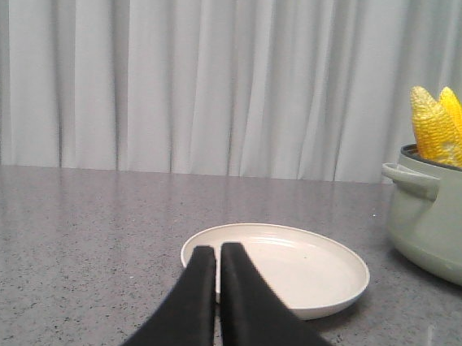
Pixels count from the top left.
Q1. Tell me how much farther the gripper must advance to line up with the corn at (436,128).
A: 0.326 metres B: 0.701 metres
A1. A

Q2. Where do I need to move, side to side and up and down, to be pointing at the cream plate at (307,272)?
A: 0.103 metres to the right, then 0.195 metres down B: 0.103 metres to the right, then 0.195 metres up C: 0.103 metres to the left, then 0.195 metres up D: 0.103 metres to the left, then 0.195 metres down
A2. A

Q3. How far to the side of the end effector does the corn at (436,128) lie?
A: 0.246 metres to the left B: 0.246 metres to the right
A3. B

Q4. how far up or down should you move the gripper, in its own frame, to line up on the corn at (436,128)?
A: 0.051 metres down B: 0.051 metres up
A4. A

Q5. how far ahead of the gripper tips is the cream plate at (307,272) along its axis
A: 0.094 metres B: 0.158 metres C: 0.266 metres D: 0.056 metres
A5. C

